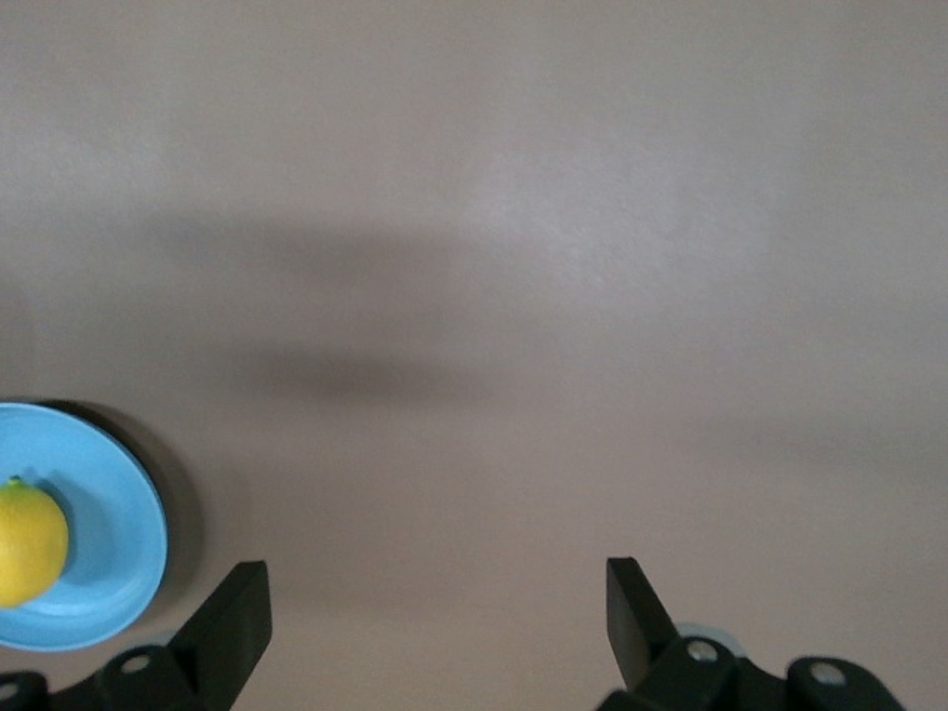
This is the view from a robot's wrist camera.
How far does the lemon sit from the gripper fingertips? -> approximately 15.1 inches
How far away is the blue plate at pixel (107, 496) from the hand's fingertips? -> approximately 15.1 inches
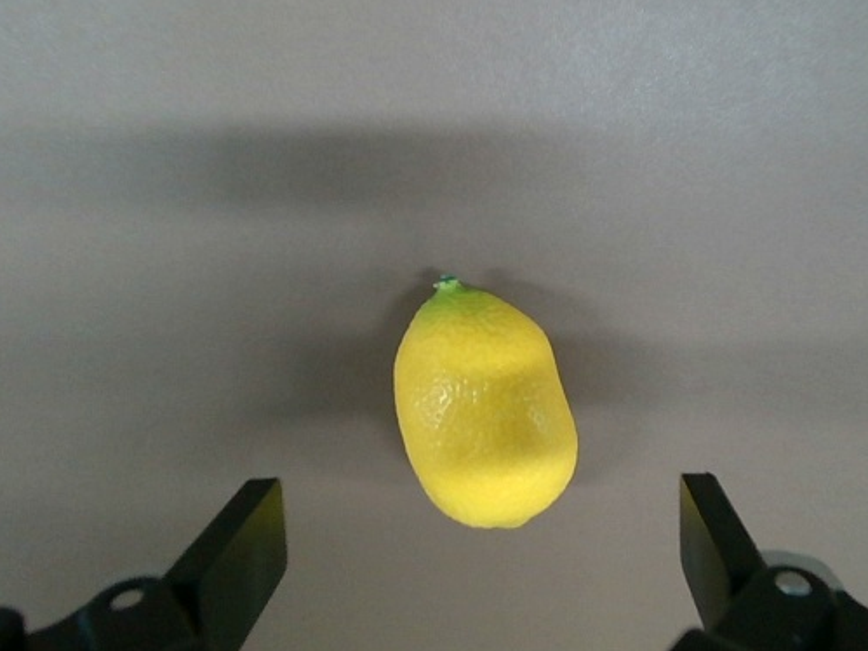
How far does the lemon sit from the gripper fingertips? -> approximately 2.2 inches
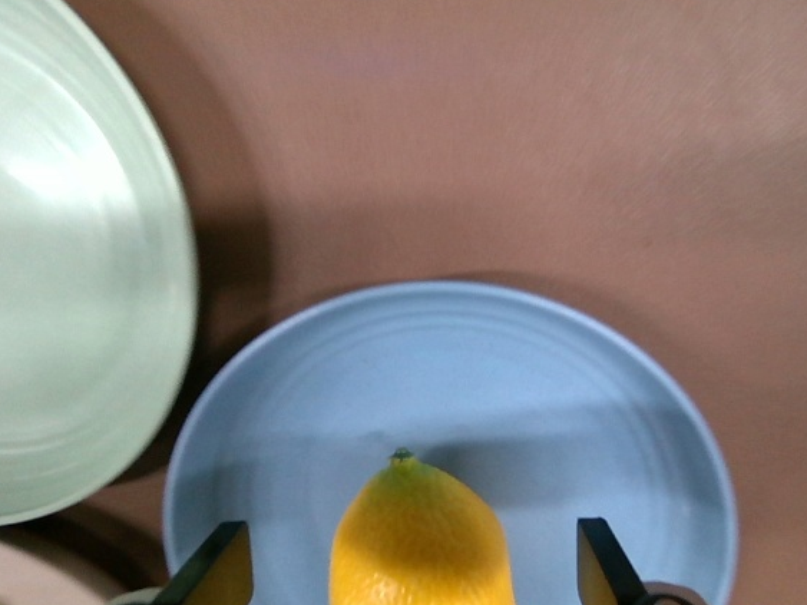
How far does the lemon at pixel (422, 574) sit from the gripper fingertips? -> approximately 0.5 inches
